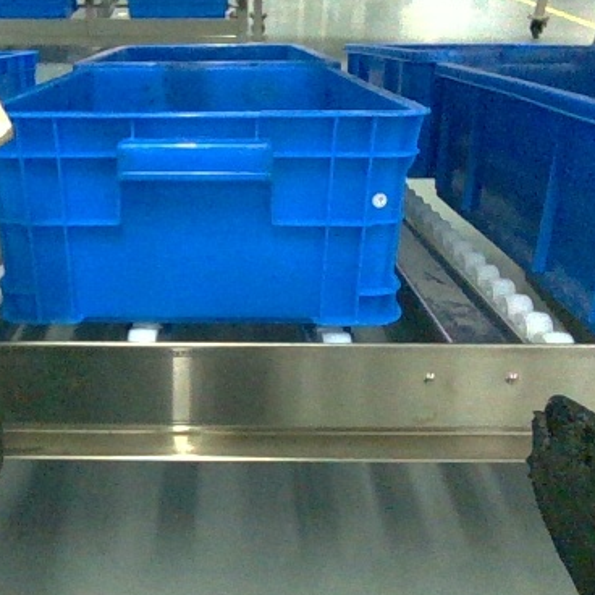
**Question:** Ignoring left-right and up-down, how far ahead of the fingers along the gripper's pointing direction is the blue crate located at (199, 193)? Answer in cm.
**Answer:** Approx. 36.4 cm.

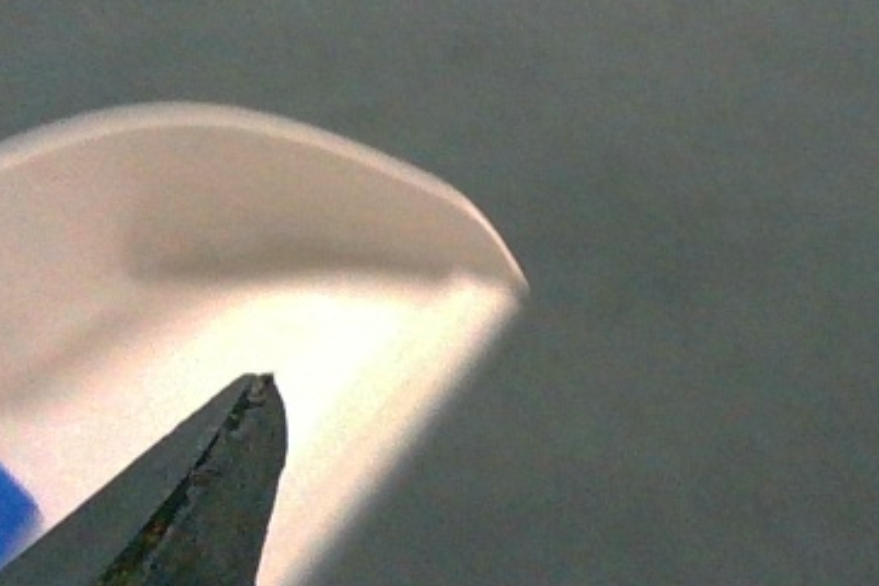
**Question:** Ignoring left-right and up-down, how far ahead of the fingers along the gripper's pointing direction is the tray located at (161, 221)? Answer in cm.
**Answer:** Approx. 20.9 cm.

